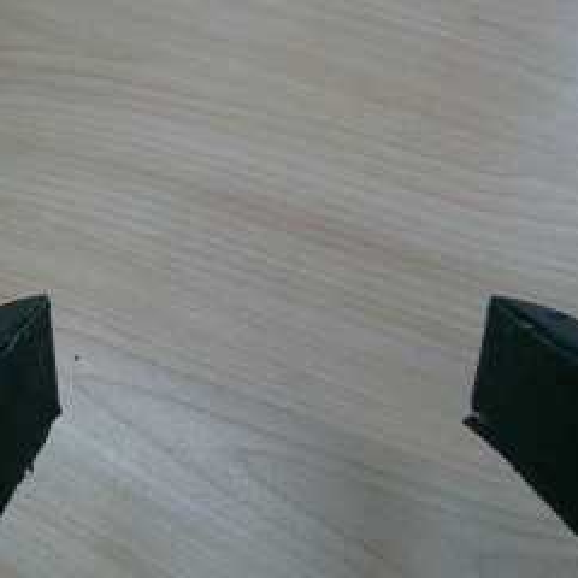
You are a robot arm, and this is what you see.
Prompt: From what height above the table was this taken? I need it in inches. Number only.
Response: 5.3

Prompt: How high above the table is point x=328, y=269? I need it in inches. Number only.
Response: 0.0

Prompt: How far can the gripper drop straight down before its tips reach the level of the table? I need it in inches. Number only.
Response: 1.4

